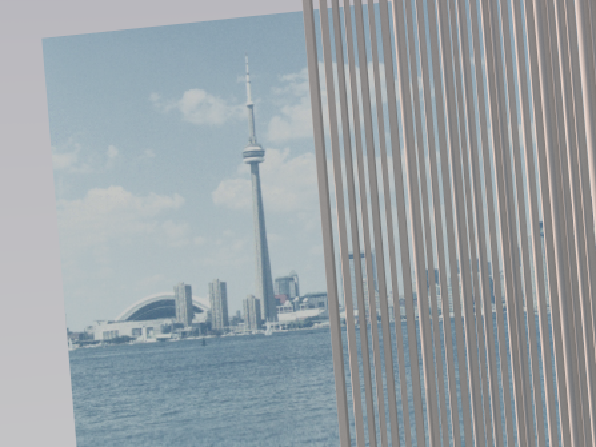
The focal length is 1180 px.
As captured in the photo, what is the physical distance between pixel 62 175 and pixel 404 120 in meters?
31.8

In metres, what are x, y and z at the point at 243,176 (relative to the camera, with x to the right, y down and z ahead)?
(-1.49, -1.26, 32.94)

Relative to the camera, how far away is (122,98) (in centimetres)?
3357

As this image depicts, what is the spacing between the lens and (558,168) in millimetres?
2683

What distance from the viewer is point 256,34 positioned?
33238mm

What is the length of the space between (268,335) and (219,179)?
14.8 feet

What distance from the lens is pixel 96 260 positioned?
3330cm

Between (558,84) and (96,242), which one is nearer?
(558,84)

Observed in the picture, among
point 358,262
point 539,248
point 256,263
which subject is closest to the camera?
point 358,262

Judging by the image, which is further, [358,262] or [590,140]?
[590,140]

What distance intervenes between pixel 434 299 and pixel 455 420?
27 centimetres

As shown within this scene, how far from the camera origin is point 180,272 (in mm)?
32939

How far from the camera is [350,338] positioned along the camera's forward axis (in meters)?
2.44

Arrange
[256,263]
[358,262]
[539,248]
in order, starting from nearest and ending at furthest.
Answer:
[358,262] → [539,248] → [256,263]

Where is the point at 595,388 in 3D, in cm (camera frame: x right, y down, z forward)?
(68, 38, 265)

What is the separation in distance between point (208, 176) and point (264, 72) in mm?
3243

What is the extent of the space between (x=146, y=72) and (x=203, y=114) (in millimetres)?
1983

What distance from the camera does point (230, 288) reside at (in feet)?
107

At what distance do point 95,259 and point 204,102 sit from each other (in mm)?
5307

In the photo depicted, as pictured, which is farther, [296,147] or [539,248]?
[296,147]

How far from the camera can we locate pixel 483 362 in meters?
2.55

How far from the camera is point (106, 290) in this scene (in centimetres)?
3318

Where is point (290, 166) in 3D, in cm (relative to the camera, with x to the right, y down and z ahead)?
(-21, -156, 3281)
